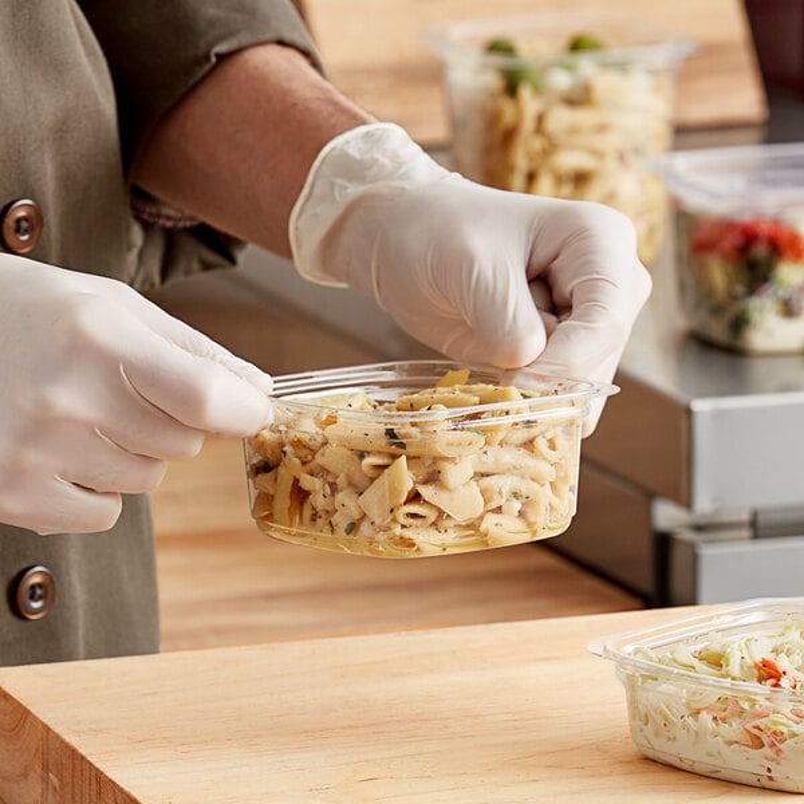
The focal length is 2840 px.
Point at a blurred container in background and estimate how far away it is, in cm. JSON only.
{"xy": [566, 107], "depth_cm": 152.5}
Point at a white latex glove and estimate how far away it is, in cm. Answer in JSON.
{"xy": [469, 257], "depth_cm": 108.5}
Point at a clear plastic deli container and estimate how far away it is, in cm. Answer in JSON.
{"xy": [417, 457], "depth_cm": 97.2}
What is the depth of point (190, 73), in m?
1.17
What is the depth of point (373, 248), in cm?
112.8
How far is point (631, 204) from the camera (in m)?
1.54
